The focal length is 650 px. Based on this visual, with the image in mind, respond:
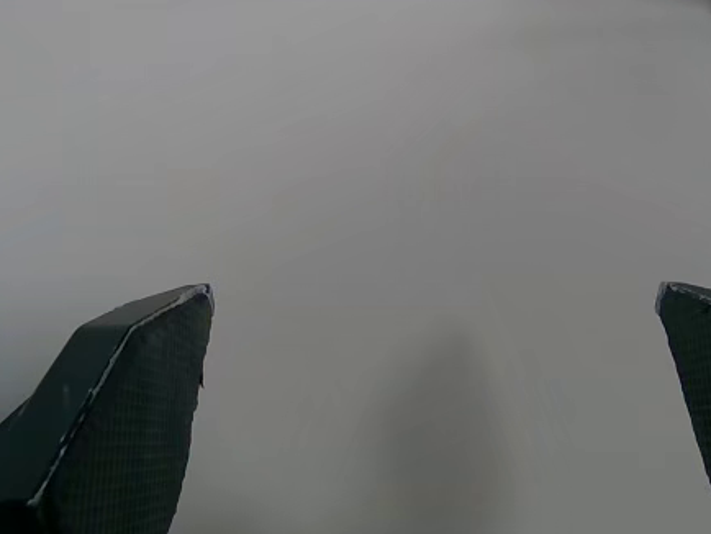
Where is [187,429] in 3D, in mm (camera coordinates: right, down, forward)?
(-23, 23, 91)

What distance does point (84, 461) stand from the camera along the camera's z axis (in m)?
0.06

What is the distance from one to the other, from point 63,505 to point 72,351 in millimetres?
18

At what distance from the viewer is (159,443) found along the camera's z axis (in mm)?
80

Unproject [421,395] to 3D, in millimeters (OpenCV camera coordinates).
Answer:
(14, 27, 138)

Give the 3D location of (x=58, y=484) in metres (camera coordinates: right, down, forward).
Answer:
(-0.027, 0.020, 0.059)

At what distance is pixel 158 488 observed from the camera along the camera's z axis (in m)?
0.08

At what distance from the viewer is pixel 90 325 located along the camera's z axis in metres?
0.08

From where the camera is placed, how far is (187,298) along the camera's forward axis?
94mm

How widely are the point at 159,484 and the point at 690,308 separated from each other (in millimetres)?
76

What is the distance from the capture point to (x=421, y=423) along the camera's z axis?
5.28 inches

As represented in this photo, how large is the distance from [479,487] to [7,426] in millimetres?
90

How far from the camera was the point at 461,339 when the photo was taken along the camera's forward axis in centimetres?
14.6

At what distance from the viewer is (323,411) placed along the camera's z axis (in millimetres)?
132

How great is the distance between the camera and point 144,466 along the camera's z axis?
0.08 m
